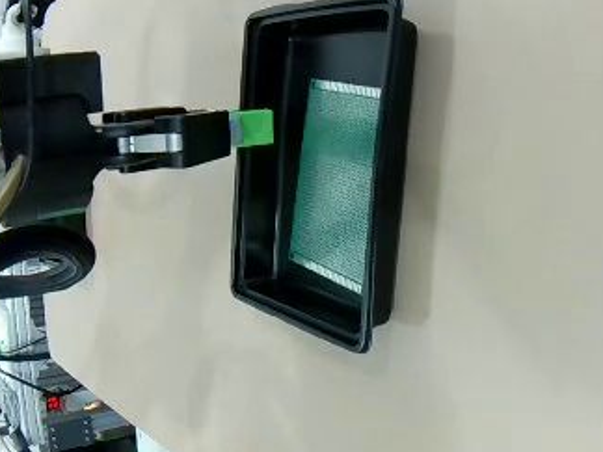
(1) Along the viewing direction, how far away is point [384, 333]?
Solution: 37.9 centimetres
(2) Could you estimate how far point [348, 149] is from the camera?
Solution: 39.4 centimetres
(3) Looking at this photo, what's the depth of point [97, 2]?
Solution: 73.2 centimetres
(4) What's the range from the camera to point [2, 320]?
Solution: 186.2 centimetres
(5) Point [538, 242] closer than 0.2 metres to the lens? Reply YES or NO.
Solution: NO
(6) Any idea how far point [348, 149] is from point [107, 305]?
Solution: 44.3 centimetres
